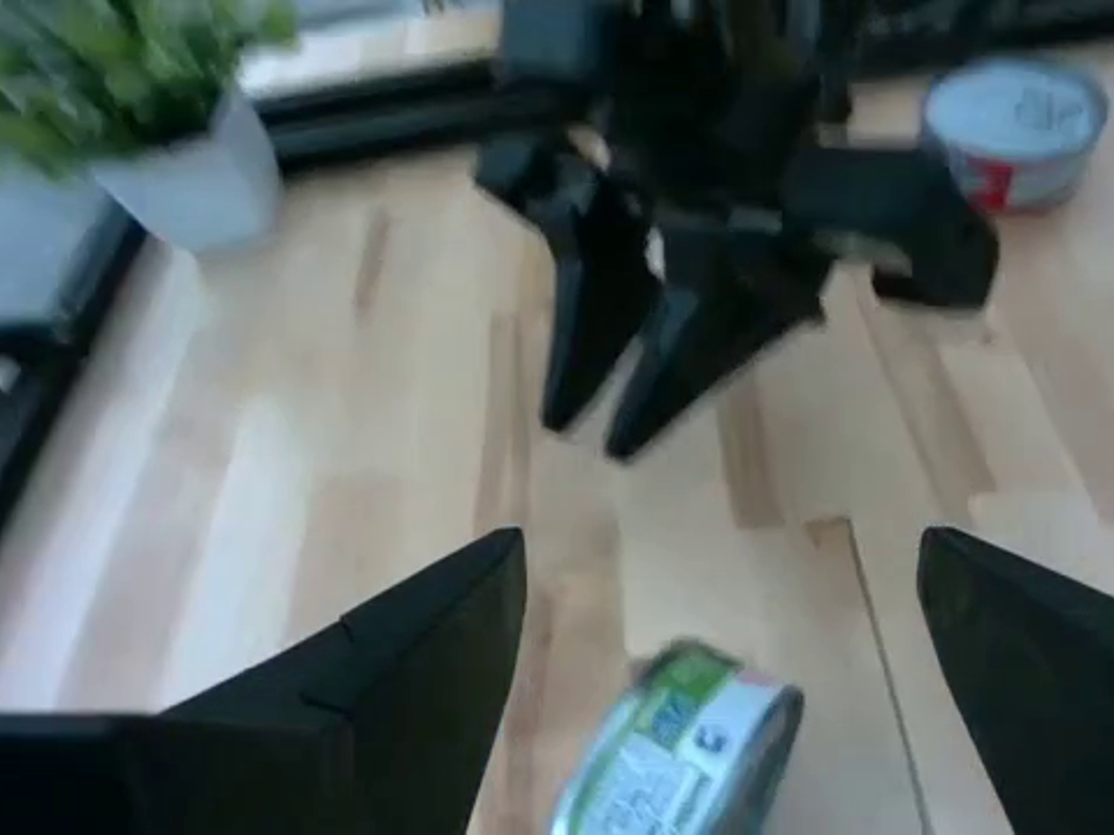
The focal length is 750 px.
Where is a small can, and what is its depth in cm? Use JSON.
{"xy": [1015, 107], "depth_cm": 36.1}
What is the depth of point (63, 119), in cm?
32.7
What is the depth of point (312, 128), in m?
0.465
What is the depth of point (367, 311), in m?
0.384
